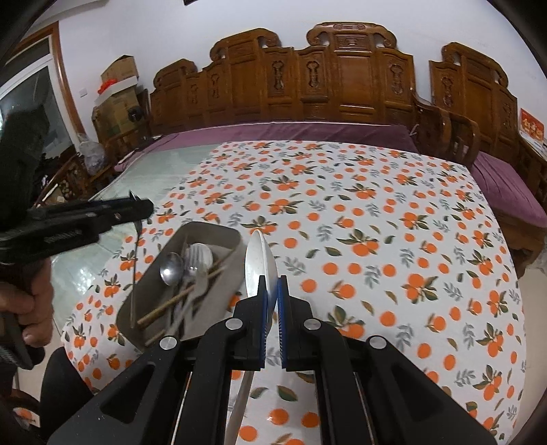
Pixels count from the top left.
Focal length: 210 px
**Question:** How far away from the viewer does the tray at (208, 229) sit?
**Answer:** Seen from the camera, the tray at (208, 229) lies at a depth of 323 mm.

**Question:** So how far away from us is the white spoon at (259, 259) in this picture?
**Answer:** The white spoon at (259, 259) lies at roughly 140 mm from the camera.

**Question:** Am I right that the carved wooden bench at (342, 85) is closer to the camera than the orange-print tablecloth at (376, 223), or not?
**Answer:** no

**Question:** Depth estimate for the metal spoon at (170, 269), please.
**Answer:** Looking through the camera, the metal spoon at (170, 269) is about 277 mm away.

**Question:** I need the actual distance from the white spoon at (259, 259) to the tray at (208, 229), not the on-screen one.
**Answer:** Going straight from the white spoon at (259, 259) to the tray at (208, 229) covers 206 mm.

**Question:** How far off is point (305, 105) from whoever took this picture?
**Answer:** From the look of it, point (305, 105) is 1088 mm from the camera.

**Question:** Point (396, 92) farther than point (163, 255) by?
**Answer:** The distance from the camera to point (396, 92) exceeds that to point (163, 255) by 525 mm.

**Question:** Next, the distance between the orange-print tablecloth at (376, 223) and the carved wooden bench at (342, 85).
**Answer:** Straight-line distance, the orange-print tablecloth at (376, 223) to the carved wooden bench at (342, 85): 1033 mm.

